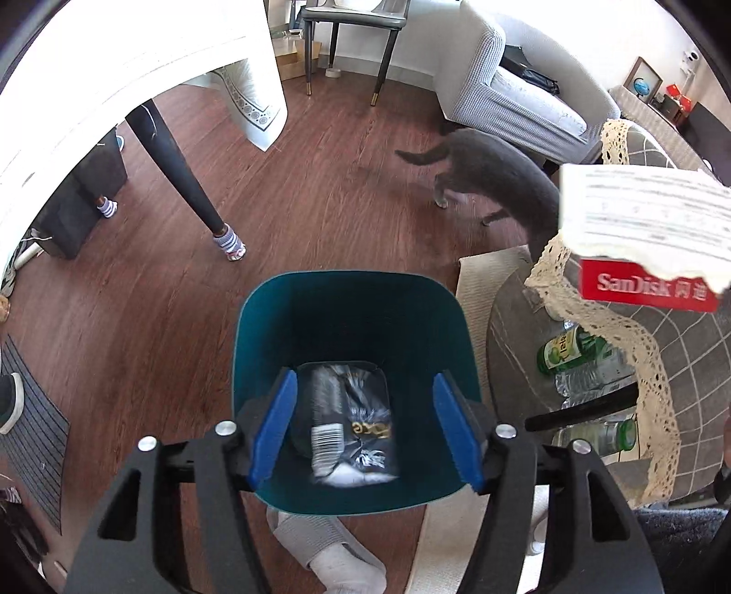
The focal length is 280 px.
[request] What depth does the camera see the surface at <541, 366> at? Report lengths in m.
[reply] 0.421 m.
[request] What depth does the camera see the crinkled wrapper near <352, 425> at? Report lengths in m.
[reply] 0.446 m.
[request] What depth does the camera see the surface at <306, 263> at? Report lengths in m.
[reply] 0.609 m.
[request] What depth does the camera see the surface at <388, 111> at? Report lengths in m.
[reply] 0.990 m.
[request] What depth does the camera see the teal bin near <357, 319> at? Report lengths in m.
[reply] 0.366 m.
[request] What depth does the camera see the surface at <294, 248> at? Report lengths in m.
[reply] 0.622 m.
